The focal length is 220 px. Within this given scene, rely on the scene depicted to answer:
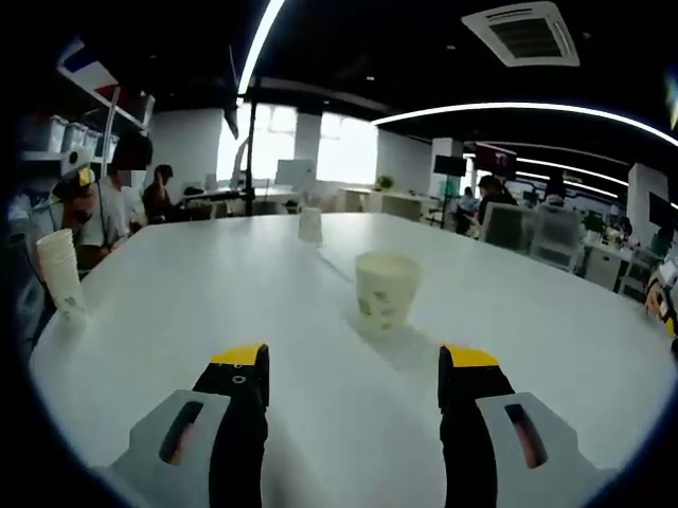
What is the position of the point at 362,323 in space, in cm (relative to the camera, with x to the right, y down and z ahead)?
(1.5, 8.2, 23.5)

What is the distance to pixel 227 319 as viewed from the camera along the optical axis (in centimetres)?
23.7

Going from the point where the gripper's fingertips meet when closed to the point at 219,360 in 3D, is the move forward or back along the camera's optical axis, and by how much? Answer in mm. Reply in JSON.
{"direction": "back", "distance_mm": 42}

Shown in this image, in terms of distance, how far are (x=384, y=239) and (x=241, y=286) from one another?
1.478 ft

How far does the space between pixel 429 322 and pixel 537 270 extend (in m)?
0.49

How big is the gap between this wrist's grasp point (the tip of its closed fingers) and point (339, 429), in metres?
0.08

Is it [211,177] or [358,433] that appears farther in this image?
[211,177]

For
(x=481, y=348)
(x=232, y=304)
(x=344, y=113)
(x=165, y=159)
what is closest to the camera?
(x=481, y=348)

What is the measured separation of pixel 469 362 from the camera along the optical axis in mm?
77

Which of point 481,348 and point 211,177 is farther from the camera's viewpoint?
point 211,177

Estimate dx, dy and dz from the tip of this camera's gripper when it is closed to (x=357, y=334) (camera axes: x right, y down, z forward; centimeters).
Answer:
(-0.1, 4.2, 11.0)

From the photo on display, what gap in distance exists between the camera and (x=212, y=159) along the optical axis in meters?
3.98

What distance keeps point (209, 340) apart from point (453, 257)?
0.56 meters

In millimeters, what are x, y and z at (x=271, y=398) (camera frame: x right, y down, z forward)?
(-62, 121, 143)

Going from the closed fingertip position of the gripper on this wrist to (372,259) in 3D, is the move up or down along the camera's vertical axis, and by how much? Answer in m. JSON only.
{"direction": "up", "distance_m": 0.043}

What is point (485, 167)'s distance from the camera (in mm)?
2288

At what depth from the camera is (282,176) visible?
15.568 ft

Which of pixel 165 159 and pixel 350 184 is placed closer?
pixel 165 159

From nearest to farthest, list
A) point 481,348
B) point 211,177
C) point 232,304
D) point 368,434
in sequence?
1. point 368,434
2. point 481,348
3. point 232,304
4. point 211,177

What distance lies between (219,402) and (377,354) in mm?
174

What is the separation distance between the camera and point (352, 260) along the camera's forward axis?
472 mm

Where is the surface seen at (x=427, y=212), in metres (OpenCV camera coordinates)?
(1.806, -0.825, 4.895)

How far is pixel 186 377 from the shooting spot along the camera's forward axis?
13.8 cm

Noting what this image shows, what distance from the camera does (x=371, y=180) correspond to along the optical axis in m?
6.04

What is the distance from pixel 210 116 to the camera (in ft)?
11.92

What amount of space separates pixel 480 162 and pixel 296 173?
3918 millimetres

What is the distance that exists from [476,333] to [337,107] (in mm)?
5669
